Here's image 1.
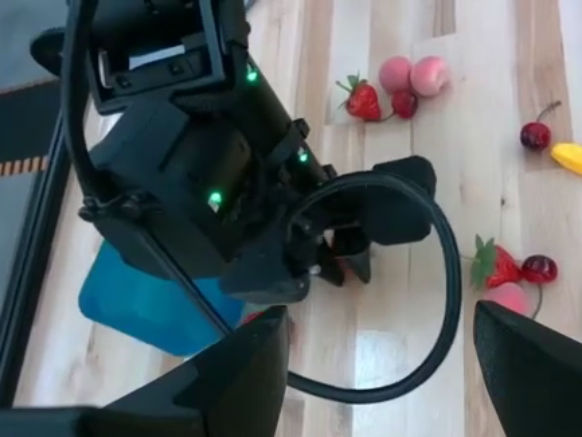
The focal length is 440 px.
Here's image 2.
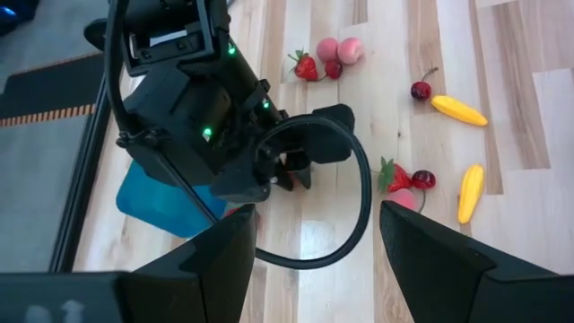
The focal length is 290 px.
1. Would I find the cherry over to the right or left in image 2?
right
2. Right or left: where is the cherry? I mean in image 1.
right
